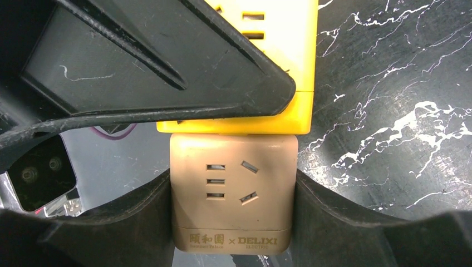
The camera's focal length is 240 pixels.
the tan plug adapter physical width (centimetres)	5.4
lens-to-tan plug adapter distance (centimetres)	10.3
